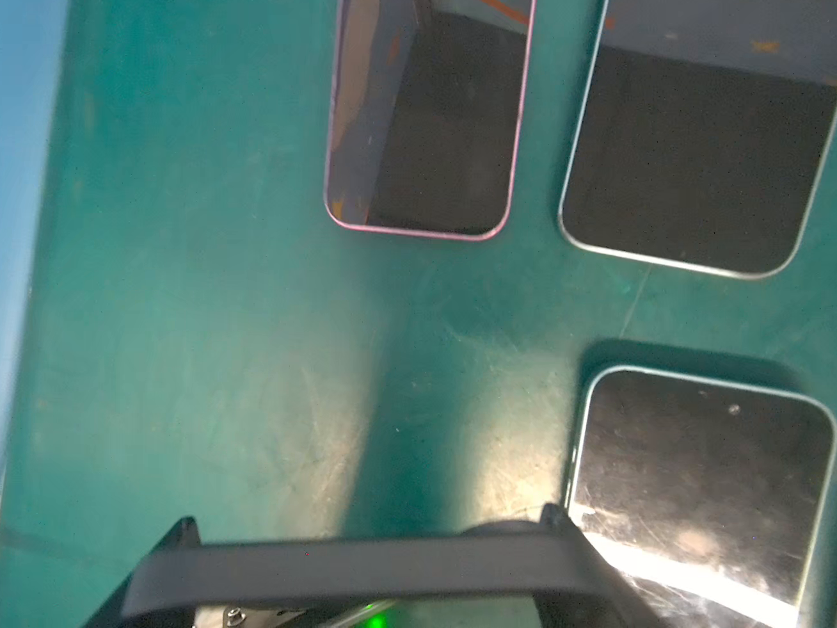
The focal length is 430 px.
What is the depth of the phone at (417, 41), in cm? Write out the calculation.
Real size ≈ 7.3 cm
Opposite edges: (337, 35), (528, 51)
Size in pixels = √((528 − 337)² + (51 − 35)²) = 192 px
Depth = focal length × real size ÷ size in pixels = 430 × 7.3 ÷ 192 = 16.3 cm
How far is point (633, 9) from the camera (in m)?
0.15
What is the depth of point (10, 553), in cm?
23.1
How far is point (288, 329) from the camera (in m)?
0.19
